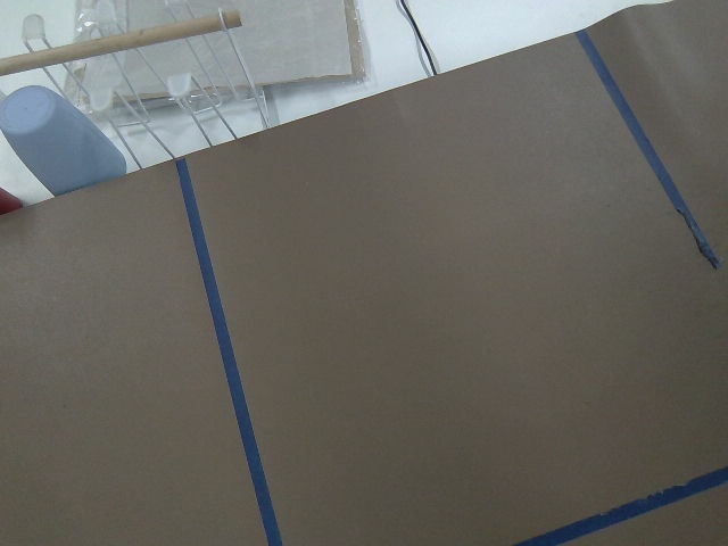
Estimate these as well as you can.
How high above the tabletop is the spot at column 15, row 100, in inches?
~2.4 inches

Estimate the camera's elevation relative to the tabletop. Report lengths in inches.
~16.9 inches

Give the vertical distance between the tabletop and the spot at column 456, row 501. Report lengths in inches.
~0.0 inches

